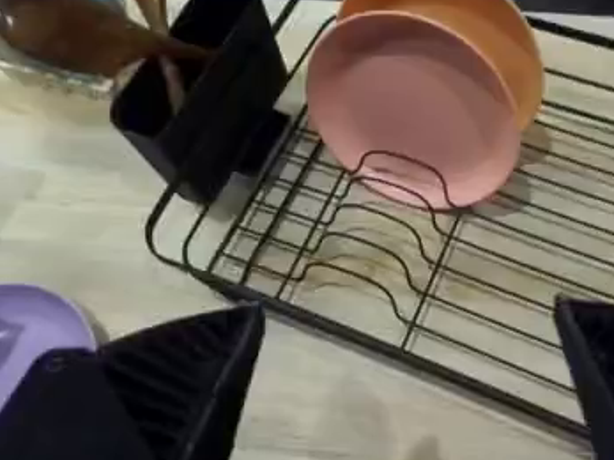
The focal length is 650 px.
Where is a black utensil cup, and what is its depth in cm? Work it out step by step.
Pixel: (209, 140)
Edge pixels: (158, 171), (269, 24)
Apparent size = √((269 − 158)² + (171 − 24)²) = 184 px
Real size ≈ 15.0 cm
Depth = focal length × real size ÷ apparent size = 650 × 15.0 ÷ 184 = 53.0 cm
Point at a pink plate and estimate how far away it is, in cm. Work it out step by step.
Pixel: (406, 92)
Edge pixels: (332, 30), (492, 191)
Apparent size = √((492 − 332)² + (191 − 30)²) = 227 px
Real size ≈ 17.2 cm
Depth = focal length × real size ÷ apparent size = 650 × 17.2 ÷ 227 = 49.3 cm
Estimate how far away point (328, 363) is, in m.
0.507
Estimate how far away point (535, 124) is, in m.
0.594
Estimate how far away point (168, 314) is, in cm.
53.1
